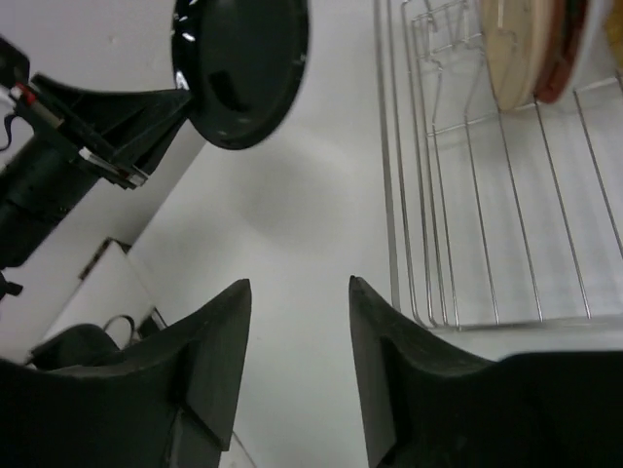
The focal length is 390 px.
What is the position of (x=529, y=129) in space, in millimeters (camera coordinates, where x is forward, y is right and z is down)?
(357, 202, -101)

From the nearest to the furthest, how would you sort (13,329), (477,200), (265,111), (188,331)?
(188,331), (265,111), (477,200), (13,329)

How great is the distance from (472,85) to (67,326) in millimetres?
719

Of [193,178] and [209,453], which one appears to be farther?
[193,178]

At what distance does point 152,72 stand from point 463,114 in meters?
0.446

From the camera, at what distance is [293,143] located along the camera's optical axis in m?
0.520

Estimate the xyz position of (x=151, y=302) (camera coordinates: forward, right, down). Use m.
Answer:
(0.563, -0.238, 0.097)

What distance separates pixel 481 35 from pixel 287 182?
0.915ft

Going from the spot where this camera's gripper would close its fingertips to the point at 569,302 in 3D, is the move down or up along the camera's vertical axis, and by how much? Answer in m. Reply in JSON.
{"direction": "down", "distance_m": 0.031}

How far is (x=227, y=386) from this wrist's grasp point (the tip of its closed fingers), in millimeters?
50

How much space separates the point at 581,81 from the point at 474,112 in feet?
0.304

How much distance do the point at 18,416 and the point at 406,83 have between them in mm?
482

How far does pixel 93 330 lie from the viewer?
41.4cm

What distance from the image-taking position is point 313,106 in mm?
524

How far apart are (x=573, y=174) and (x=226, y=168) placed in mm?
442

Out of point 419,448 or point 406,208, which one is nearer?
point 419,448

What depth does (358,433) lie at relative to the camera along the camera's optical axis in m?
0.343

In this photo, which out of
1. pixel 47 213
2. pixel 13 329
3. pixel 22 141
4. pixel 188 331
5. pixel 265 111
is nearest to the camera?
pixel 188 331

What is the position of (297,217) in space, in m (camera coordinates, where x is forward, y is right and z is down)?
(0.473, -0.020, -0.023)

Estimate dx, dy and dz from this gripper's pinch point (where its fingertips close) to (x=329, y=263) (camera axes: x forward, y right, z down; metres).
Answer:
(0.275, 0.023, 0.010)

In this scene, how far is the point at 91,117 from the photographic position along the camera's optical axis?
305 millimetres

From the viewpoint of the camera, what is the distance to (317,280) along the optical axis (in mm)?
424

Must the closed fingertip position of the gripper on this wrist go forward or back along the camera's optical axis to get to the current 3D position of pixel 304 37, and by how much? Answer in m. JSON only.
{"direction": "forward", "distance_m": 0.091}

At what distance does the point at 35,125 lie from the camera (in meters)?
0.286

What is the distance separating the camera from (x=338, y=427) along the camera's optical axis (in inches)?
13.95

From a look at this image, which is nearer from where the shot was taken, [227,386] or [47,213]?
[227,386]

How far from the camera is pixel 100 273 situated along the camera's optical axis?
2.176 feet
